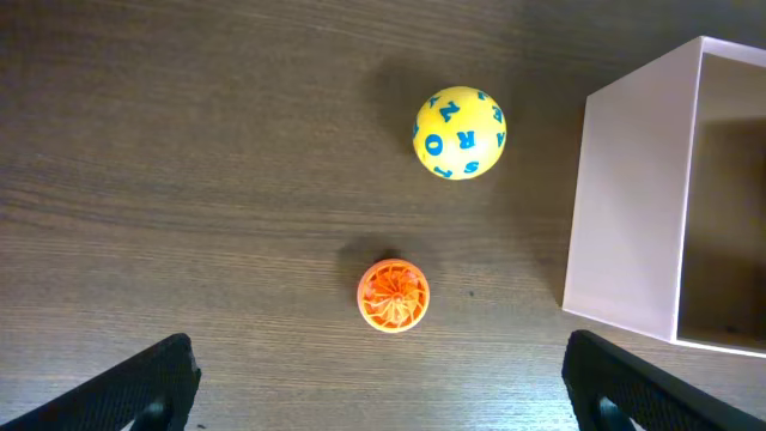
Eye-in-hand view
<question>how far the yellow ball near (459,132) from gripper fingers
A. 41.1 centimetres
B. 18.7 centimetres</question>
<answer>B</answer>
